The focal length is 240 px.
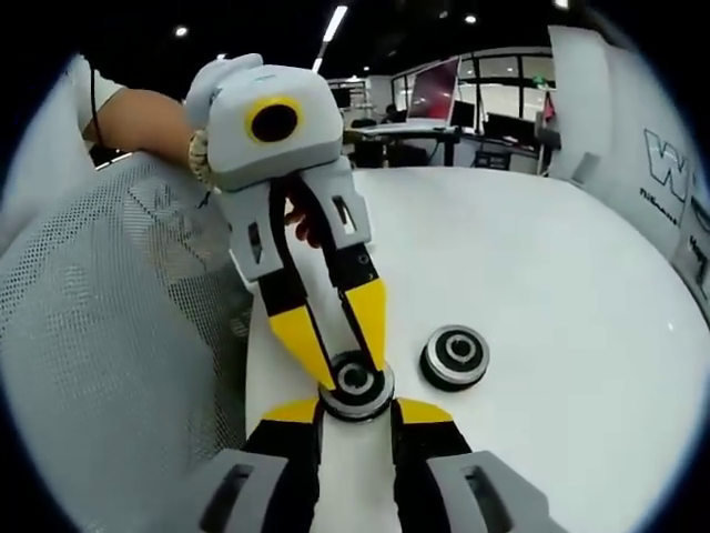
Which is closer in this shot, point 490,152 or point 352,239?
point 352,239

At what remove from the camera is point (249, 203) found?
11.8cm

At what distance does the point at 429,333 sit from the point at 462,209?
0.843 feet

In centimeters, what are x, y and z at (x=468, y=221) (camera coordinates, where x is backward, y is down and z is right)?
(-30.1, -8.7, 15.8)

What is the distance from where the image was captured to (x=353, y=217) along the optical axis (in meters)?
0.129

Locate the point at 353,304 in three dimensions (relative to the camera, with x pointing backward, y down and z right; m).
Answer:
(-0.121, 0.012, -0.002)

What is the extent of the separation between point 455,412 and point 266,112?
19.3cm

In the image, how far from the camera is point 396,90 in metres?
3.244

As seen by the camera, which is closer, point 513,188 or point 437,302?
point 437,302

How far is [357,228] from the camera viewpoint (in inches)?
5.04

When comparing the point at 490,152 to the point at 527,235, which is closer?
the point at 527,235

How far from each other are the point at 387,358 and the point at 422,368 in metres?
0.025

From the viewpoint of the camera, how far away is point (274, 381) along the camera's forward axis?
0.140 metres

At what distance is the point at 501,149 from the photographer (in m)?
1.488

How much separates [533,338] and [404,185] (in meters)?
0.366

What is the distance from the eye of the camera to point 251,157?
97 millimetres

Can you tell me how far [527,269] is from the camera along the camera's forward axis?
21.4cm
